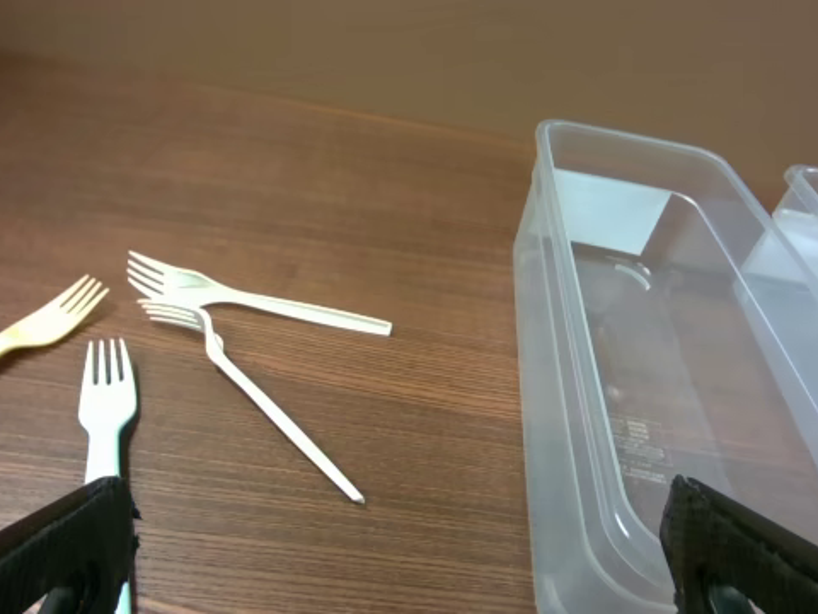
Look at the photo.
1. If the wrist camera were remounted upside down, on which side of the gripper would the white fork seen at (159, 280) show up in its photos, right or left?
Right.
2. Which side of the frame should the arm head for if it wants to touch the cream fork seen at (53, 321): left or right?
Left.
